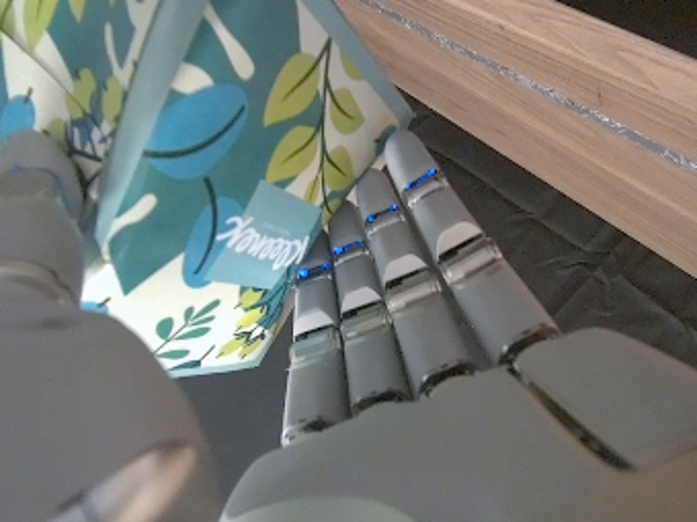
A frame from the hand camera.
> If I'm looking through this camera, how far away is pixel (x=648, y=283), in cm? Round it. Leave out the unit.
59
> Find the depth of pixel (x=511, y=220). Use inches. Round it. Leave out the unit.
28
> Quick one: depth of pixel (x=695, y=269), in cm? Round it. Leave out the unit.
53
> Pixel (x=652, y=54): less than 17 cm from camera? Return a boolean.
False
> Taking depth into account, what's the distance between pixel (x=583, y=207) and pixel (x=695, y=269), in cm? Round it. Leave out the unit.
17
